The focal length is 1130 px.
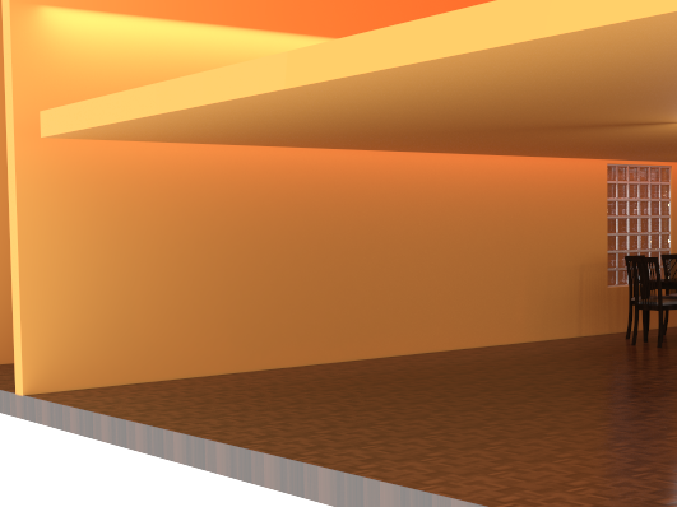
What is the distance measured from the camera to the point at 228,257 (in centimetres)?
865

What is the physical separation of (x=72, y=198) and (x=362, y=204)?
2669 millimetres

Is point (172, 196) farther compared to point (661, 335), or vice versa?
point (661, 335)

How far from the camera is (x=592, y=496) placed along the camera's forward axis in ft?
14.6

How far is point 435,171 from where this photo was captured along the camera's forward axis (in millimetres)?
10056

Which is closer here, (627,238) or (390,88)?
(390,88)

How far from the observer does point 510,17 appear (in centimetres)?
415

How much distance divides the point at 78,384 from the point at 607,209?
19.8ft

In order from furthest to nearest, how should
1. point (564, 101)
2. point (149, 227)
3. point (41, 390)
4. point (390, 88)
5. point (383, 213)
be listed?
point (383, 213), point (149, 227), point (41, 390), point (564, 101), point (390, 88)

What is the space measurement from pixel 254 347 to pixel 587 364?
8.52 ft

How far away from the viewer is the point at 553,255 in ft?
36.3

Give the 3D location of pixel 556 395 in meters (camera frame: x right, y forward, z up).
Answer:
(1.38, 7.24, -0.91)

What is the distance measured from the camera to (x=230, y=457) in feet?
18.5

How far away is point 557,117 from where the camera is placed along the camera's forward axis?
6.84m

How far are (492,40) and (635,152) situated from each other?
20.0 ft

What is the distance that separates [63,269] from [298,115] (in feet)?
7.87

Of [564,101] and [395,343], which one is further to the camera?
[395,343]

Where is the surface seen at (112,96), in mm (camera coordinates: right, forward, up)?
(-1294, 6466, 902)

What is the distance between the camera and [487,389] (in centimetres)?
758

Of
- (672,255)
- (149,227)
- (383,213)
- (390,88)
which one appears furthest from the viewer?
(672,255)

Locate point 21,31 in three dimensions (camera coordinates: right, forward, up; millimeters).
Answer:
(-2141, 7594, 1499)

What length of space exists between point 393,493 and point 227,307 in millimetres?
4144

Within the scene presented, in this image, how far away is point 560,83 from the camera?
528 centimetres
